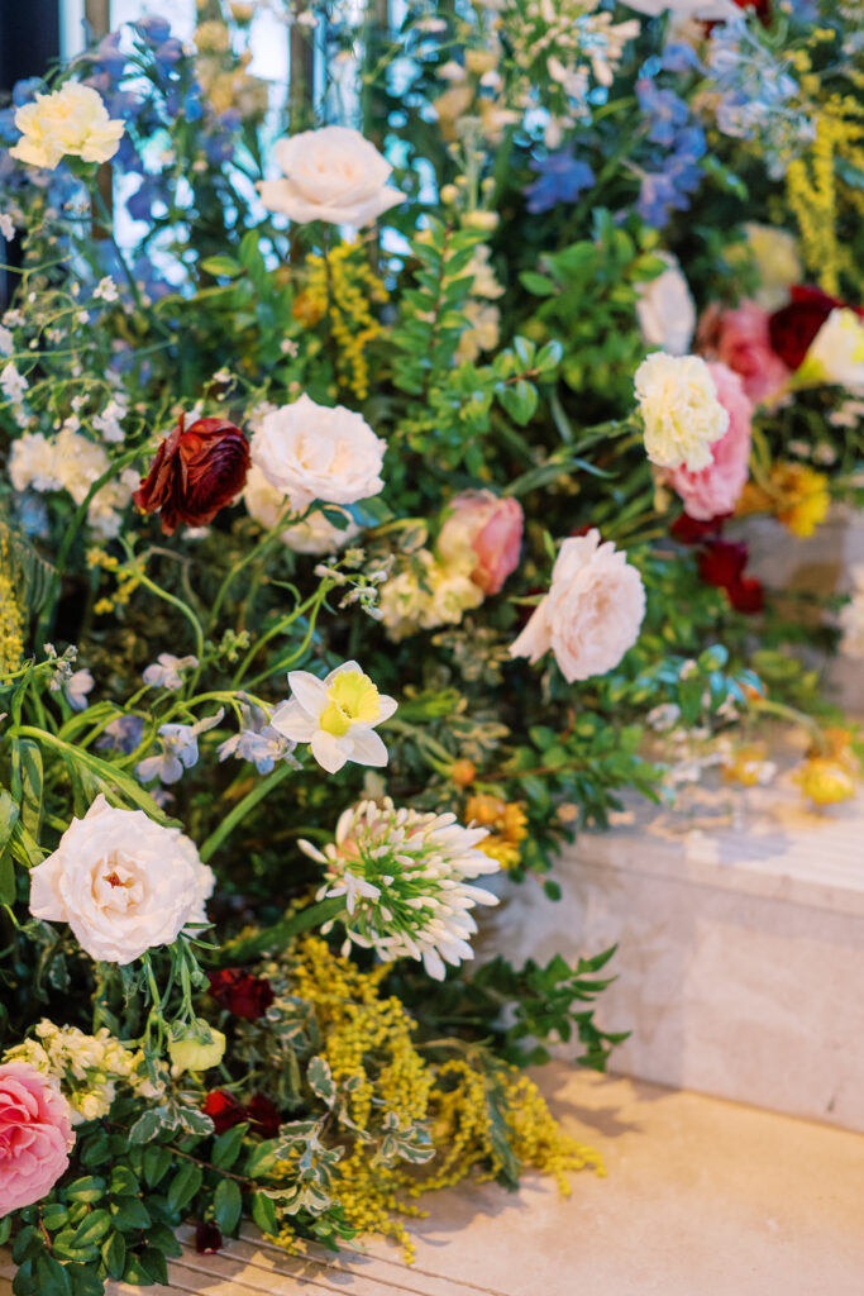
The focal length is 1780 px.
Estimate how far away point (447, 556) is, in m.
0.934
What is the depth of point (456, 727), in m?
0.925
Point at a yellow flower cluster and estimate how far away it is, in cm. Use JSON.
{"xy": [414, 1097], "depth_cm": 85.3}
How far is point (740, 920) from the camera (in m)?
0.960
